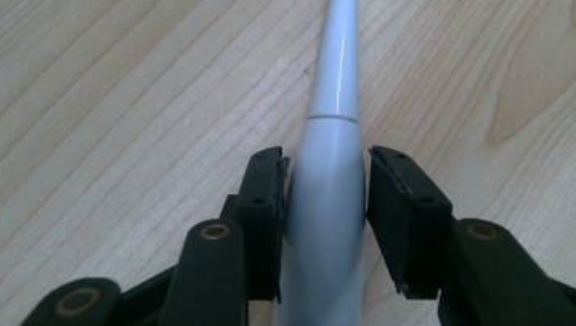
point column 299, row 272 range from camera = 89 millimeters
estimated depth of point column 435, row 85 = 123 millimeters
3D dist point column 299, row 272 to point column 467, row 301 = 40 millimeters
sensor-to-point column 509, row 175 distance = 121 millimeters
farther of point column 467, row 301 and point column 262, row 31 = point column 262, row 31
point column 117, row 272 depth estimate = 113 millimeters
